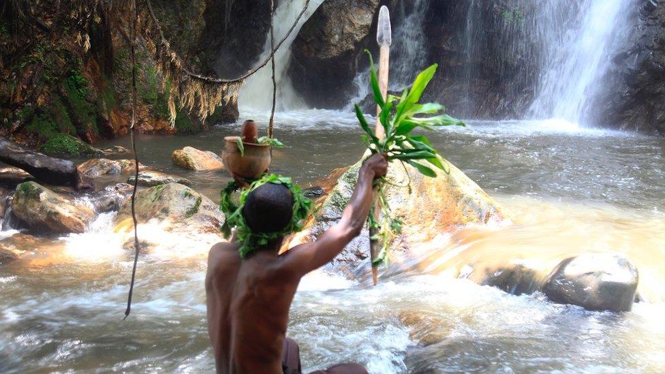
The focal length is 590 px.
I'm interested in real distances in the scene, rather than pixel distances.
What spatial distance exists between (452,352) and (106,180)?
6527 millimetres

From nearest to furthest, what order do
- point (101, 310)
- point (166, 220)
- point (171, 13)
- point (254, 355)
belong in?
point (254, 355) < point (101, 310) < point (166, 220) < point (171, 13)

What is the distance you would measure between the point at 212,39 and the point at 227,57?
125 inches

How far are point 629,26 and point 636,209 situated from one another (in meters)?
10.2

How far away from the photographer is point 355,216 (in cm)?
240

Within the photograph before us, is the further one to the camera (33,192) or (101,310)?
(33,192)

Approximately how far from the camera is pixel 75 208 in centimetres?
702

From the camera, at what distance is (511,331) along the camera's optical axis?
4.07m

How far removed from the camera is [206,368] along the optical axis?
366 centimetres

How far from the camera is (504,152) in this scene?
37.8ft

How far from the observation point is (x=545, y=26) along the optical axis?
17.5 metres

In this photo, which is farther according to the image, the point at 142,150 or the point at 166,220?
the point at 142,150

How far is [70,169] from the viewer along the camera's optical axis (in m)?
7.80

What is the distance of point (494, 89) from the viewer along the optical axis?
17.8 meters

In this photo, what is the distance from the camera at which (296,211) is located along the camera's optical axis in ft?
7.54

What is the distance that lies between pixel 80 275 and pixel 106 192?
2.48m

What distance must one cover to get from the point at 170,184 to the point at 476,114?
12.4 m

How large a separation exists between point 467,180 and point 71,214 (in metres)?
4.49

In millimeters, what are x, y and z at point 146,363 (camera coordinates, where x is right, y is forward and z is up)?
(-1168, 3730, -1106)

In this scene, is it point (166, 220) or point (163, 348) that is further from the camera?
point (166, 220)

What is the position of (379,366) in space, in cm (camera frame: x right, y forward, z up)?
(29, 362, -109)

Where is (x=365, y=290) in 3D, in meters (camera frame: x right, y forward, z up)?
(0.28, 5.05, -0.88)

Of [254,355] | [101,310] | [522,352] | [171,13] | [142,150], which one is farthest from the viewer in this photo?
[171,13]
